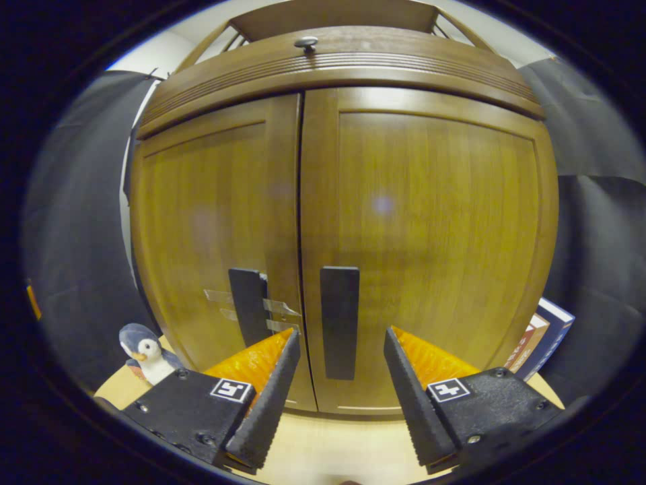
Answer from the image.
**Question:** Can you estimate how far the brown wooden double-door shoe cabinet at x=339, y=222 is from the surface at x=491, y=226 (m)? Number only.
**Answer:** 0.146

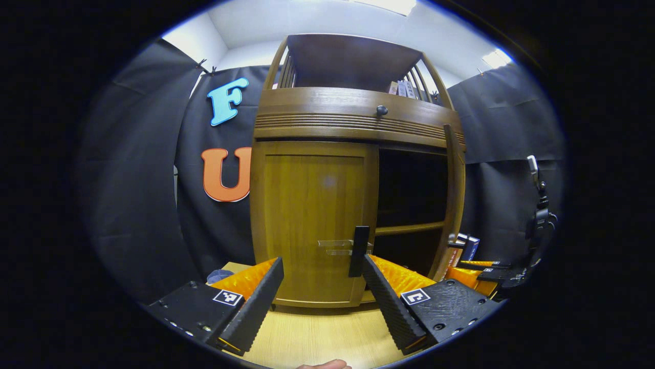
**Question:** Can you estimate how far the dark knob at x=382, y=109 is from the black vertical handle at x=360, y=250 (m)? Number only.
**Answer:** 0.326

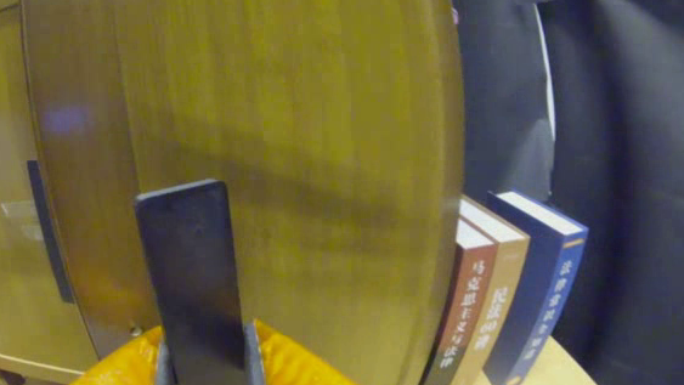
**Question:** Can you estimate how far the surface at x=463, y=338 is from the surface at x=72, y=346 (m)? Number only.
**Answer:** 0.457

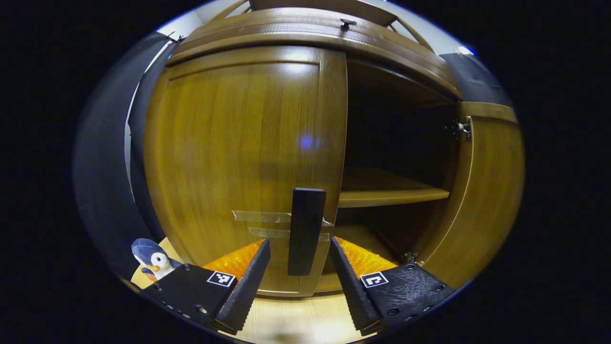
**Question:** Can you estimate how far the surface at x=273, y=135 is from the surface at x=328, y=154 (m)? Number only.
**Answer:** 0.059

